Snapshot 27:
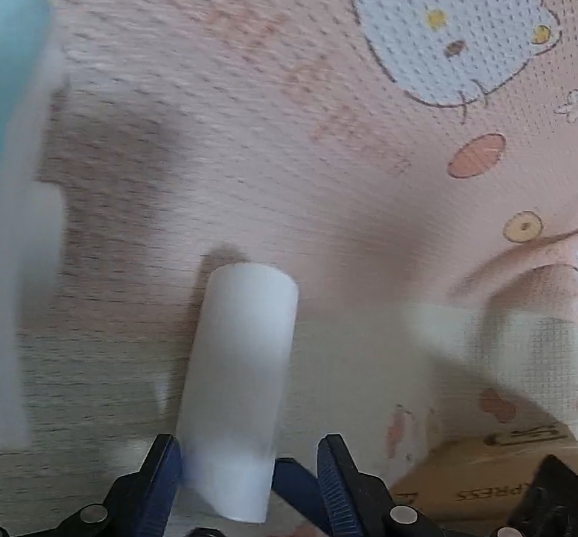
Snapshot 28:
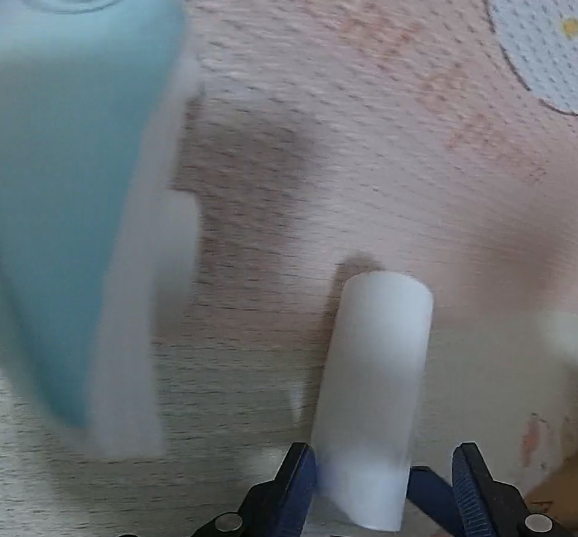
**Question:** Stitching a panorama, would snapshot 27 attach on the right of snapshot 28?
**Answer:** Yes

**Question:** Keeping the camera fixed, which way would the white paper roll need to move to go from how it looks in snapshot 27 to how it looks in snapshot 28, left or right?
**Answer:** Right

